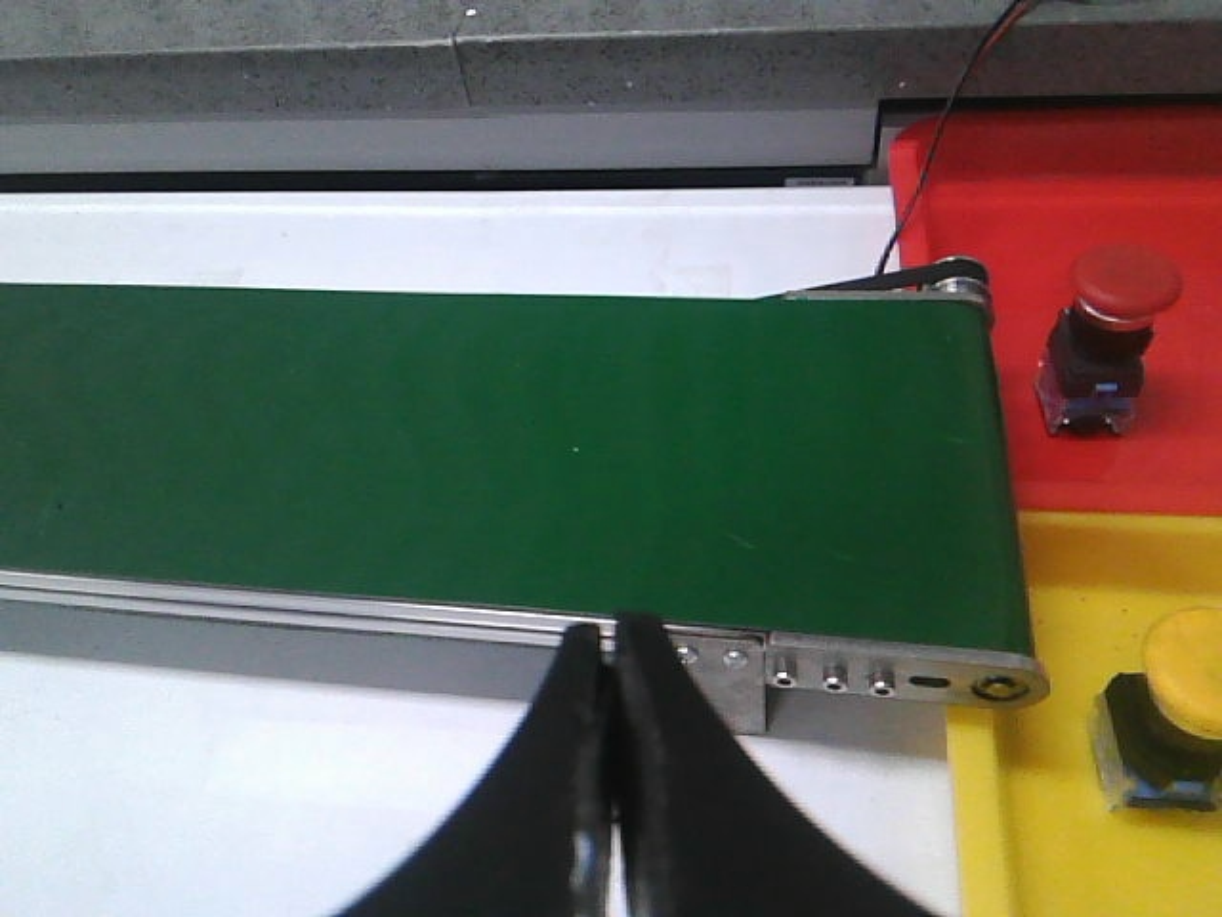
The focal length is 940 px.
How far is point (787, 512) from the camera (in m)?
0.312
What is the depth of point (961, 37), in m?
0.450
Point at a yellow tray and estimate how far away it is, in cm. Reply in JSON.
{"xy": [1045, 851], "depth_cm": 30.0}
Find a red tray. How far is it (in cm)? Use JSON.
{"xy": [1028, 190], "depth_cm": 50.4}
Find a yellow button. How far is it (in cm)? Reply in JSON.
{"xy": [1186, 640], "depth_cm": 26.1}
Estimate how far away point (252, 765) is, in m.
0.352
